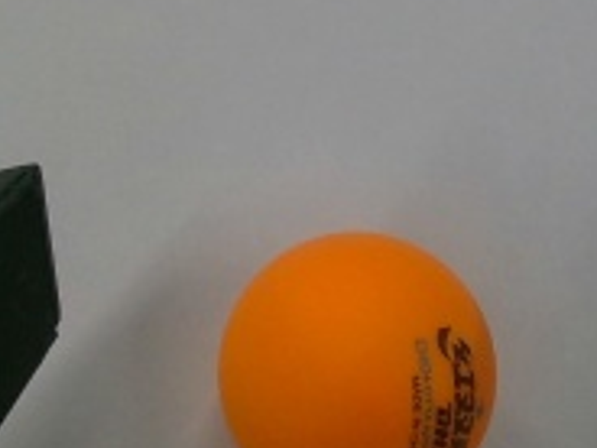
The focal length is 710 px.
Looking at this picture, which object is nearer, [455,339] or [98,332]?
[455,339]

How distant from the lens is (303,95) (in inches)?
5.94

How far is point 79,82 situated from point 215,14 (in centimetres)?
3.4

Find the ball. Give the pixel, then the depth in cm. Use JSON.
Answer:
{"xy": [361, 374], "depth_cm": 8.7}

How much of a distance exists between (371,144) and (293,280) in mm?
59

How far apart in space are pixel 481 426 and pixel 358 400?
0.019m

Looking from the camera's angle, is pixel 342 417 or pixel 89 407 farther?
pixel 89 407

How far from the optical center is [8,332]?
8.2 cm

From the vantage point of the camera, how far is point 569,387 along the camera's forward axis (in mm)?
129

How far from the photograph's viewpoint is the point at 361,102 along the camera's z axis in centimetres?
15.2

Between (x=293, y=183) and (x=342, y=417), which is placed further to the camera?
(x=293, y=183)

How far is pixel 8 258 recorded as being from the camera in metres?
0.082

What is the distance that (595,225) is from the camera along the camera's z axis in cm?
14.6

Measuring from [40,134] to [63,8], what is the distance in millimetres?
33

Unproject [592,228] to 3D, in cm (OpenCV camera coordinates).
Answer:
(6.1, 0.1, 14.5)

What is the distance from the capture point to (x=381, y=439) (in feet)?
0.287

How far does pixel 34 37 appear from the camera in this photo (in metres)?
0.148

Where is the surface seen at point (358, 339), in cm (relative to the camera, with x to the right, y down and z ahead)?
(0.8, 1.4, 8.8)
